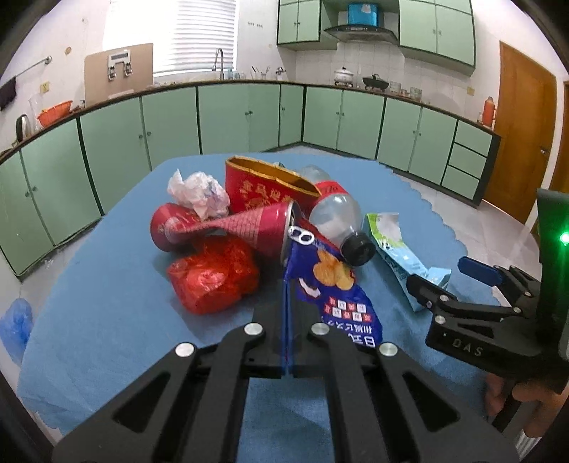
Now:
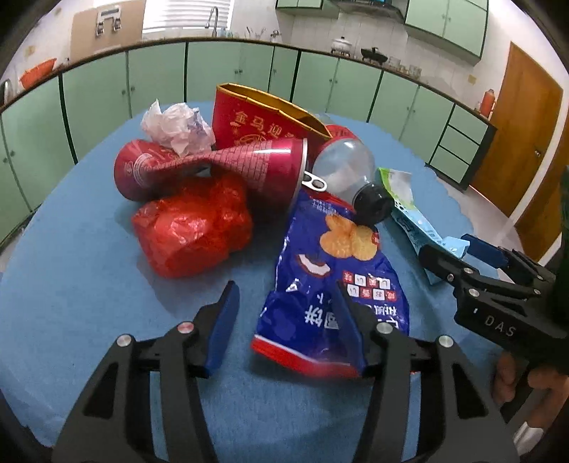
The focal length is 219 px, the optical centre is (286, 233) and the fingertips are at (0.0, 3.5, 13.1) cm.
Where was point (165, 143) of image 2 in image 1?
[188, 205]
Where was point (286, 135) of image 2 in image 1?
[284, 197]
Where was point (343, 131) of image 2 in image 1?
[332, 186]
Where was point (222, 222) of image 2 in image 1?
[235, 274]
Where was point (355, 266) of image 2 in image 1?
[338, 293]
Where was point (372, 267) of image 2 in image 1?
[350, 295]
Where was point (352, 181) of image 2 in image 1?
[341, 229]
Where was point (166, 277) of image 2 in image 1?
[195, 314]
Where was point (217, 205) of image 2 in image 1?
[230, 261]
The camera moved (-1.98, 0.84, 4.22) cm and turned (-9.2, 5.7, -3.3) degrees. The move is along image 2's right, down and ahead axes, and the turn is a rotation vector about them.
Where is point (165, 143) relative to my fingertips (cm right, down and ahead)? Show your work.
In image 1: (188, 205)
Lens distortion: too large to triangulate
Depth by eye ≈ 14.1 cm
Right of the camera ≈ -9.5 cm
Down from the camera ≈ -7.0 cm
Offset = (right, down, depth) - fingertips = (-9.5, -7.0, 14.1) - (0.0, 3.5, 13.1) = (-9.5, -10.5, 1.0) cm
Between the fingers? no
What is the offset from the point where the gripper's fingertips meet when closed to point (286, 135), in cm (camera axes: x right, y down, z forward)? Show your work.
In image 1: (284, 197)
Lens distortion: too large to triangulate
Depth by eye ≈ 14.2 cm
Right of the camera ≈ 0.0 cm
Down from the camera ≈ -6.9 cm
Offset = (right, down, depth) - fingertips = (0.0, -6.9, 14.2) - (0.0, 3.5, 13.1) = (0.0, -10.4, 1.1) cm
Between the fingers? no
